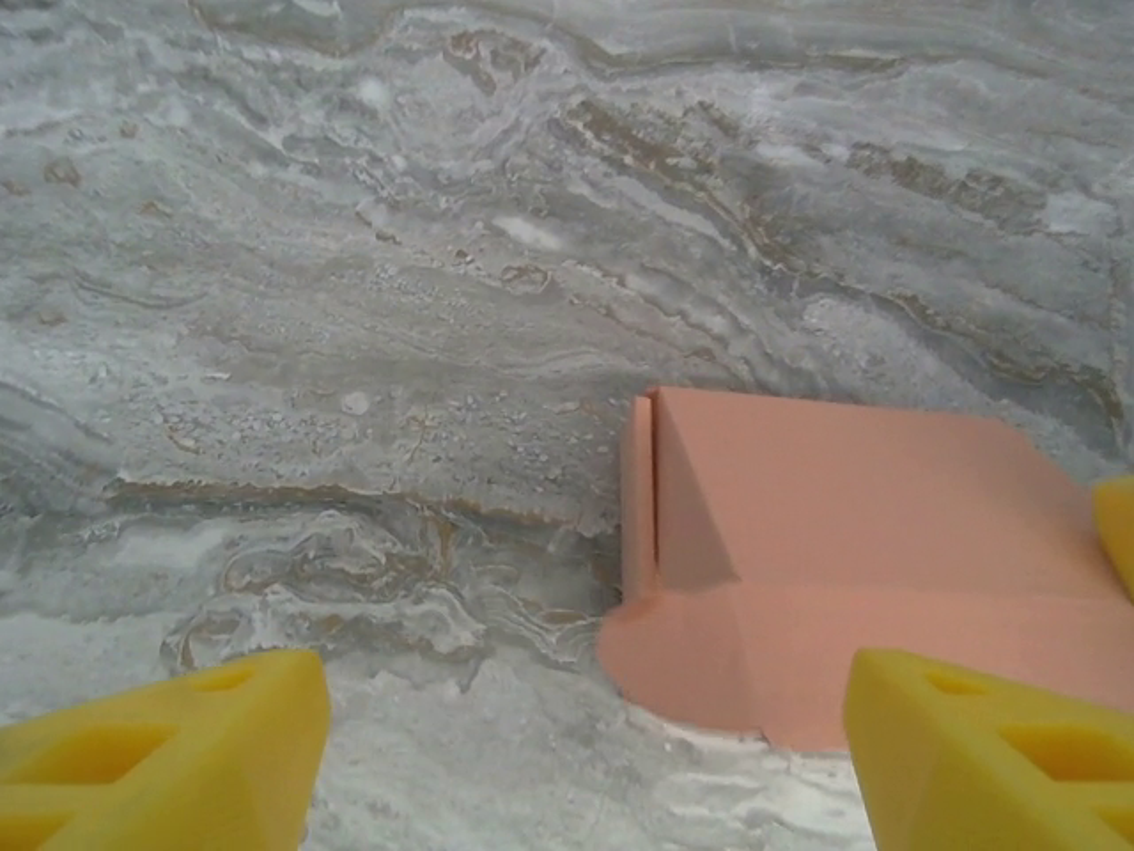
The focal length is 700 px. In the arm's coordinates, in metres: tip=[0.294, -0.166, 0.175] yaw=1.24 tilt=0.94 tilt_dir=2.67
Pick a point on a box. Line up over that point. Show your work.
Box: pixel (851, 548)
Spot straight below the gripper: (499, 748)
Gap right in the picture ~ 0.083 m
Gap up in the picture ~ 0.043 m
Picture right, in the arm's axes = (cos(yaw), sin(yaw)) = (cos(1.24), sin(1.24)) = (0.325, 0.946)
Picture up, in the arm's axes = (-sin(yaw), cos(yaw)) = (-0.946, 0.325)
Move = gap right * picture right + gap up * picture up = 0.083 * (0.325, 0.946) + 0.043 * (-0.946, 0.325) = (-0.014, 0.092) m
Target = tip + move = (0.294, -0.166) + (-0.014, 0.092) = (0.280, -0.074) m
Distance to move = sqrt((-0.014)**2 + 0.092**2) = 0.093 m
Lined up before the move (within 0.02 m)? 0.093 >= 0.02, so no
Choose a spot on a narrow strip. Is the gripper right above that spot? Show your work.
Narrow strip: pixel (638, 497)
Spot straight below the gripper: (499, 748)
Gap right in the picture ~ 0.039 m
Gap up in the picture ~ 0.074 m
Picture right, in the arm's axes = (cos(yaw), sin(yaw)) = (cos(1.24), sin(1.24)) = (0.325, 0.946)
Picture up, in the arm's axes = (-sin(yaw), cos(yaw)) = (-0.946, 0.325)
Move = gap right * picture right + gap up * picture up = 0.039 * (0.325, 0.946) + 0.074 * (-0.946, 0.325) = (-0.057, 0.061) m
Target = tip + move = (0.294, -0.166) + (-0.057, 0.061) = (0.237, -0.105) m
Distance to move = sqrt((-0.057)**2 + 0.061**2) = 0.083 m
Lined up (within 0.02 m)? 0.083 >= 0.02, so no
